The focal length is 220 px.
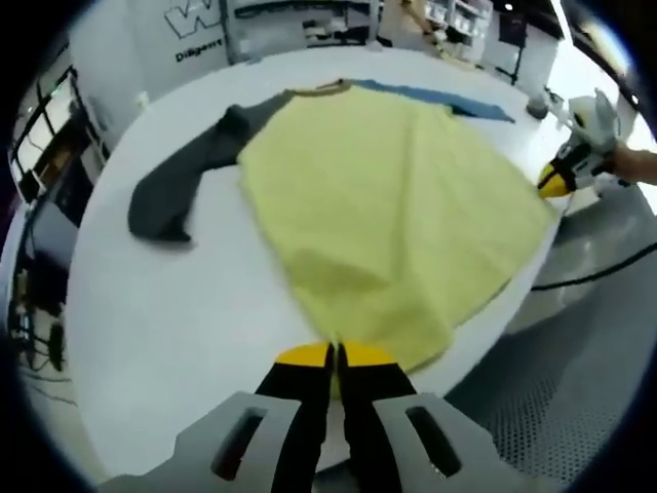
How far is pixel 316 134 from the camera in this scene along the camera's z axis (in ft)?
0.689

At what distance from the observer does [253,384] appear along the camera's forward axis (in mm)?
115

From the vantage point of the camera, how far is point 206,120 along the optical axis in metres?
0.283

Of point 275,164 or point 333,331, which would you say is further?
point 275,164

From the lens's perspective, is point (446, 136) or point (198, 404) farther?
point (446, 136)

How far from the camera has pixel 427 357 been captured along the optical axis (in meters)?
0.115

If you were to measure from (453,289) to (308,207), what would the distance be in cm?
12.2

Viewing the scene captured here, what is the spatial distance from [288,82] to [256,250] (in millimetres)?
393

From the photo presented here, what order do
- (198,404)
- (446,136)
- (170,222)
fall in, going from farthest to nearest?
1. (446,136)
2. (170,222)
3. (198,404)

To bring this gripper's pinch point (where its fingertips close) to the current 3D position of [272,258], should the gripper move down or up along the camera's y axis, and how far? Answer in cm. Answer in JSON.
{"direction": "up", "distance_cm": 4.1}

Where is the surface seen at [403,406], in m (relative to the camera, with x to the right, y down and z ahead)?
(0.023, 0.051, 0.053)

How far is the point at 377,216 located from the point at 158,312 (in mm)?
198

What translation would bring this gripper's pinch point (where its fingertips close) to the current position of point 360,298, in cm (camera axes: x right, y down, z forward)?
(2.0, -1.8, 0.9)

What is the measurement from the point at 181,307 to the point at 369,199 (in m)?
0.174

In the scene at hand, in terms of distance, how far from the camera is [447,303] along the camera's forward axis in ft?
0.423

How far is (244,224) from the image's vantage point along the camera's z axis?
176 millimetres

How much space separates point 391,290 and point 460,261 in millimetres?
60

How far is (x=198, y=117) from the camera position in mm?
294

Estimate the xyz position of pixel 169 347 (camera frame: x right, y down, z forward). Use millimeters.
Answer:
(-128, 79, 121)

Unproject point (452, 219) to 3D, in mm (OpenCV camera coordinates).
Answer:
(97, -22, 158)

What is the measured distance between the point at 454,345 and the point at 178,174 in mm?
325

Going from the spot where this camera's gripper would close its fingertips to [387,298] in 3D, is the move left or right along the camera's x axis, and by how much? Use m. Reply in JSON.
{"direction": "right", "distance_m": 0.036}

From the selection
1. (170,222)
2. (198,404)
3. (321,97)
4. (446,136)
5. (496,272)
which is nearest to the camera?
(198,404)

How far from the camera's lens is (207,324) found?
134 millimetres

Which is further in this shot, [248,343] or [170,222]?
[170,222]

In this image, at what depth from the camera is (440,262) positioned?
0.462 ft

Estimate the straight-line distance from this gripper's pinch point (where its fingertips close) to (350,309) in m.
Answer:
0.019
